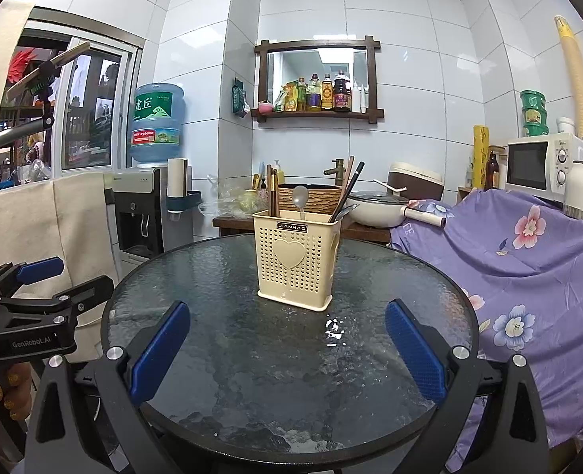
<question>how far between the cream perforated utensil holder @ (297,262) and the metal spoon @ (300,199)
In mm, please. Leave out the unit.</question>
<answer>121</answer>
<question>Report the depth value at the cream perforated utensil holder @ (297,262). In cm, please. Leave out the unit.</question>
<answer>40</answer>
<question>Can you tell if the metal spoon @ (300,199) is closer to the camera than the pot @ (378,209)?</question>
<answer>Yep.</answer>
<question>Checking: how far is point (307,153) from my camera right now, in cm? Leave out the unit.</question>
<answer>139</answer>
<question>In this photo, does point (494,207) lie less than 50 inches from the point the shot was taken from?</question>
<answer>Yep.</answer>
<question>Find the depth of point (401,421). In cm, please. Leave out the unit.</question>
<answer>18</answer>
